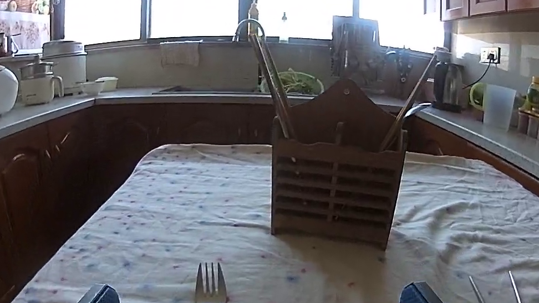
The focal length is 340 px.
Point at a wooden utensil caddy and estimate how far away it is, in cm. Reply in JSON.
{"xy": [335, 186], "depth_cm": 37.3}
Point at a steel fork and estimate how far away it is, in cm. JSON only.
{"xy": [209, 287], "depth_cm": 30.3}
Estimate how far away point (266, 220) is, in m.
0.445
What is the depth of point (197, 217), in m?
0.443
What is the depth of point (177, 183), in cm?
56.2
